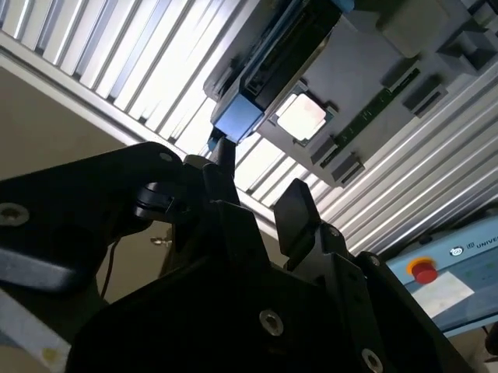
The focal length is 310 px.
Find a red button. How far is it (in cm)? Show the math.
Pixel: (424, 272)
Edges: (415, 277), (433, 268)
Size in the image = √((433 - 415)² + (277 - 268)²) = 20 px
Actual size ≈ 2.7 cm
Depth = focal length · actual size / size in the image = 310 · 2.7 / 20 = 41.9 cm
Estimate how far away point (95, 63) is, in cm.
32.2
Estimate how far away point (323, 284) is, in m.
0.092
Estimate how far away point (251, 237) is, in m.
0.087
